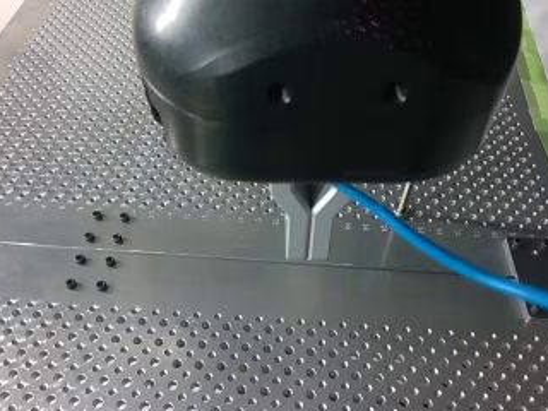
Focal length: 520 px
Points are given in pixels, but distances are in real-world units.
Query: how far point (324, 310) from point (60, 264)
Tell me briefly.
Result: It's about 0.272 m.
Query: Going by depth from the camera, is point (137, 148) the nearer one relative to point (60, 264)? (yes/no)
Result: no
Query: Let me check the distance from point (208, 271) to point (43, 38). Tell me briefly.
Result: Best guess: 0.517 m.
